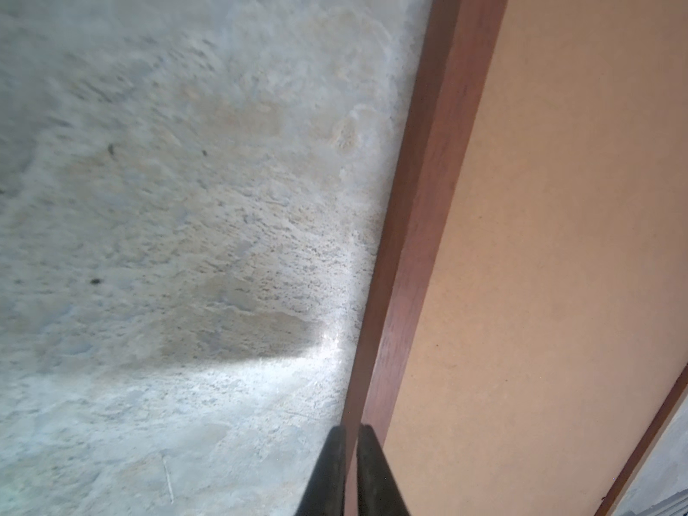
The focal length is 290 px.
How far is the spot at pixel (142, 154) from where the picture was taken? Give it in centimeters. Just the number.
Answer: 7.6
Which lies at the greater depth: the spot at pixel (117, 188) or the spot at pixel (579, 464)?
Answer: spot at pixel (579, 464)
camera distance: the spot at pixel (555, 158) less than the spot at pixel (78, 73)?
Answer: No
Could you tell me how far apart the spot at pixel (117, 188) and the spot at pixel (579, 464) really are? Give it in centimeters. Just the number.
Answer: 35.5
